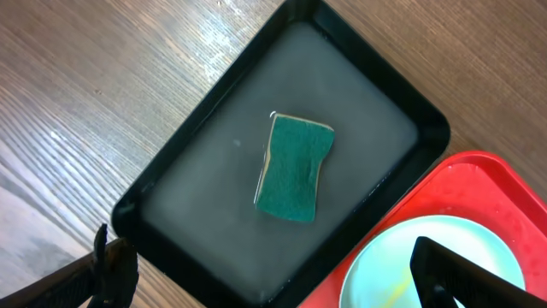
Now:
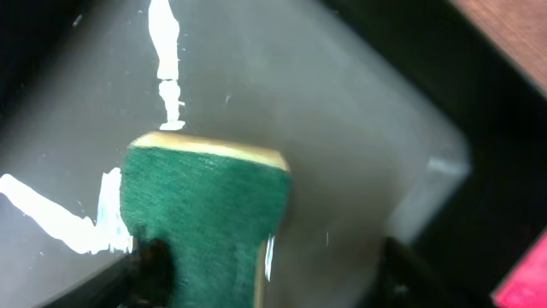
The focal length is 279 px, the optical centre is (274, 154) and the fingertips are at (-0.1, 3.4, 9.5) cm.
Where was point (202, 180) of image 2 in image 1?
[302, 130]
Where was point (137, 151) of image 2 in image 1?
[280, 117]
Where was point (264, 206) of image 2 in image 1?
[324, 142]
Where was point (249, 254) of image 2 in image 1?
[315, 164]
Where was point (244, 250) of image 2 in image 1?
[314, 161]
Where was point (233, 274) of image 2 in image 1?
[309, 171]
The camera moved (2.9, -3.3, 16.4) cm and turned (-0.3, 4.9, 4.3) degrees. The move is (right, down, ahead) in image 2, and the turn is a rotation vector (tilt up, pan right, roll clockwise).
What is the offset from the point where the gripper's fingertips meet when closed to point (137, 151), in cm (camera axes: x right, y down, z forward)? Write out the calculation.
Match in image 1: (280, 117)
Lens distortion: small
Corrected for the turn = (280, 117) rotated by (0.3, -4.9, -4.3) degrees = (253, 116)
Disparity in x = 253 − 137 = 116 px
Pixels from centre = 253 − 274 = -21 px
Depth = (focal length × move right − pixels from centre × move ahead) / disparity = (279 × 2.9 − (-21) × 16.4) / 116 = (809.1 − (-344.4)) / 116 = 1153.5 / 116 = 9.9 cm
Right of the camera = (x − centre x) × depth / focal length = (137 − 274) × 9.9 / 279 = -4.9 cm
Down from the camera = (y − centre y) × depth / focal length = (151 − 154) × 9.9 / 279 = -0.1 cm
Offset = (right, down, depth) − fingertips = (-4.9, -0.1, 9.9) − (-0.1, 3.4, 9.5) = (-4.8, -3.5, 0.4) cm
Between the fingers? no
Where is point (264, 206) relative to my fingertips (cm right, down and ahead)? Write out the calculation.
Match in image 1: (324, 142)
Lens distortion: small
Corrected for the turn = (324, 142) rotated by (0.3, -4.9, -4.3) degrees = (299, 138)
Disparity in y = 138 − 206 = -68 px
Pixels from centre = 138 − 154 = -16 px
Depth = (focal length × move down − pixels from centre × move ahead) / disparity = (279 × (-3.3) − (-16) × 16.4) / (-68) = (-920.7 − (-262.4)) / (-68) = -658.3 / (-68) = 9.7 cm
Right of the camera = (x − centre x) × depth / focal length = (264 − 274) × 9.7 / 279 = -0.3 cm
Down from the camera = (y − centre y) × depth / focal length = (206 − 154) × 9.7 / 279 = 1.8 cm
Offset = (right, down, depth) − fingertips = (-0.3, 1.8, 9.7) − (-0.1, 3.4, 9.5) = (-0.2, -1.6, 0.2) cm
Between the fingers? maybe
